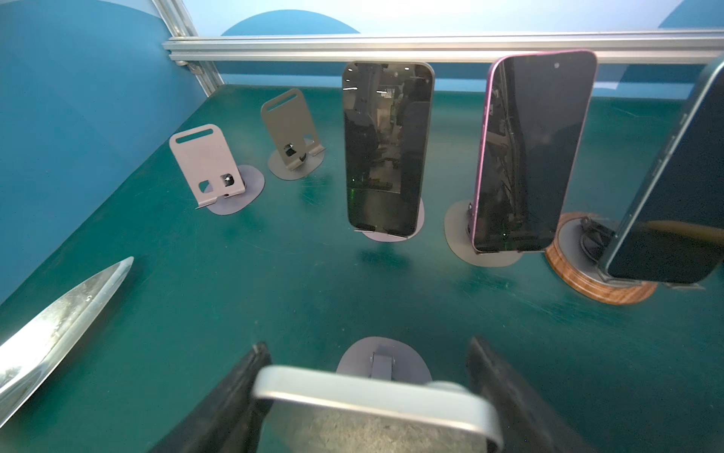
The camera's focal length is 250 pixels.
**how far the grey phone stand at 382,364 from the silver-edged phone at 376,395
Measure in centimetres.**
15.3

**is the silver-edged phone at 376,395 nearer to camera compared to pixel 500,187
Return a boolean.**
true

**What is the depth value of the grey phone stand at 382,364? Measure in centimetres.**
20.2

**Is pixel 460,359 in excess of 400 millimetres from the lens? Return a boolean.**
false

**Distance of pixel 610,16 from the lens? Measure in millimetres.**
353

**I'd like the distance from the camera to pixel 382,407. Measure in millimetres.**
65

